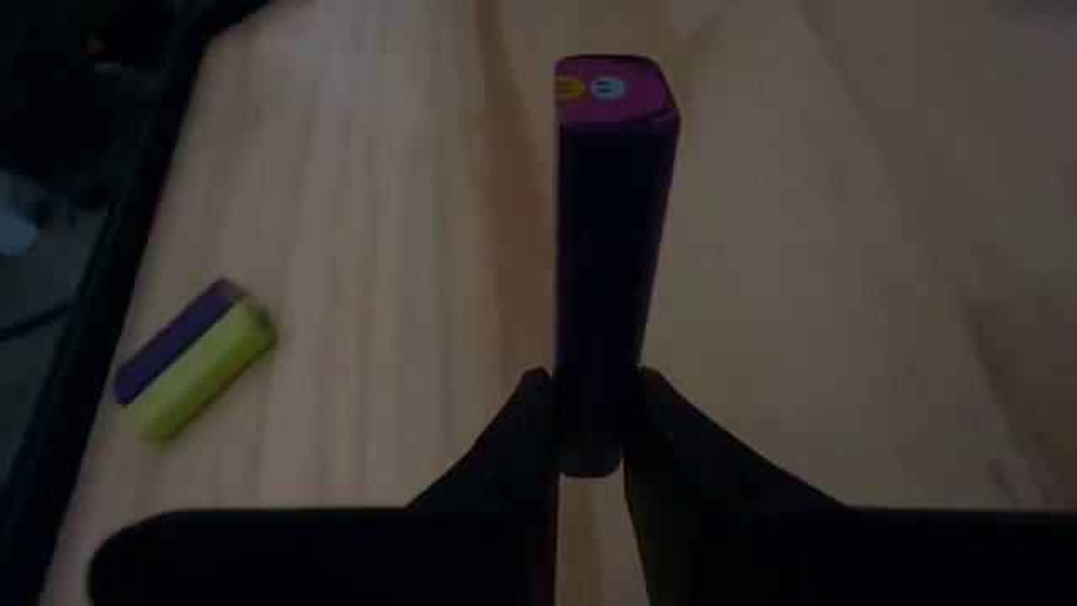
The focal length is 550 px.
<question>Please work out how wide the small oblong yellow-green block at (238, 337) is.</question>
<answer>0.9 in</answer>
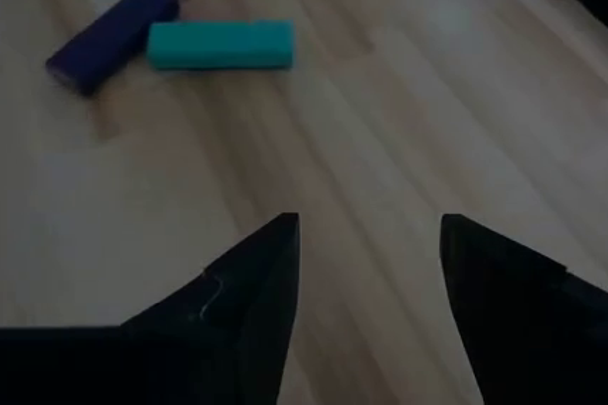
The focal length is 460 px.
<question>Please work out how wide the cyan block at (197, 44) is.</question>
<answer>1.0 in</answer>
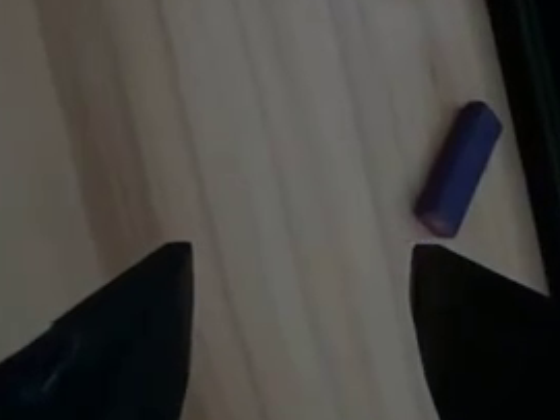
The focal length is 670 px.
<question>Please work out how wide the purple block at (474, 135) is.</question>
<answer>1.0 in</answer>
